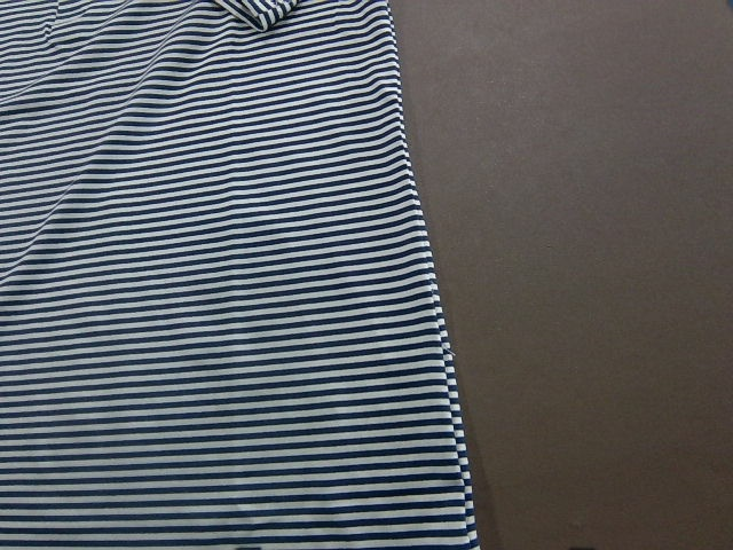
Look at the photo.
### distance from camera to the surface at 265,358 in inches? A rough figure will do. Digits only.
11

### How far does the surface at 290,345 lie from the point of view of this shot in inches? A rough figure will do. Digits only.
11

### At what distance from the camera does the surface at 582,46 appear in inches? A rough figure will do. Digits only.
12

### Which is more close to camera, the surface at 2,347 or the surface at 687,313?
surface at 687,313

